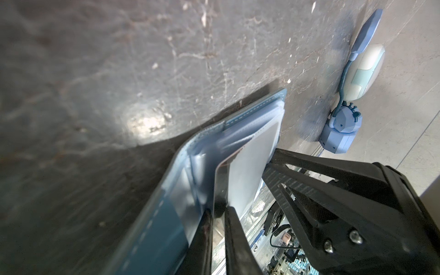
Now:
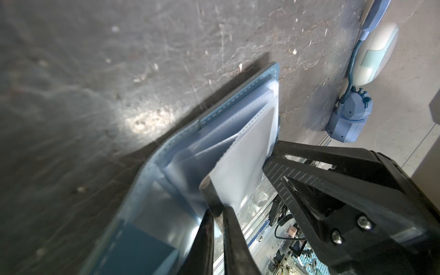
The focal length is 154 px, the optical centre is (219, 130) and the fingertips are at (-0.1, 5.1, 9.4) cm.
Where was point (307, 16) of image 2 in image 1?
[300, 50]
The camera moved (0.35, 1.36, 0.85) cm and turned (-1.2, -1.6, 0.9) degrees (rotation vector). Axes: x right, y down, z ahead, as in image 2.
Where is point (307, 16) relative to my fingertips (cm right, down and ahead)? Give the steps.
In image 1: (300, 50)
Lens distortion: small
Corrected for the turn = (300, 50) rotated by (1.2, 1.6, -0.9) degrees = (305, 43)
Parallax in y = 43 − 16 = 27 px
Pixels from centre = 43 − 130 = -87 px
Depth = (focal length × move down − pixels from centre × move ahead) / parallax = (154 × 1.36 − (-87) × 0.85) / 27 = (209.44 − (-73.95)) / 27 = 283.39 / 27 = 10.5 cm
Right of the camera ≈ 6.0 cm
Down from the camera ≈ -7.3 cm
From the fingertips = (right, down, depth) − fingertips = (6.0, -7.3, 10.5) − (-0.1, 5.1, 9.4) = (6.1, -12.4, 1.1) cm
Between the fingers? no
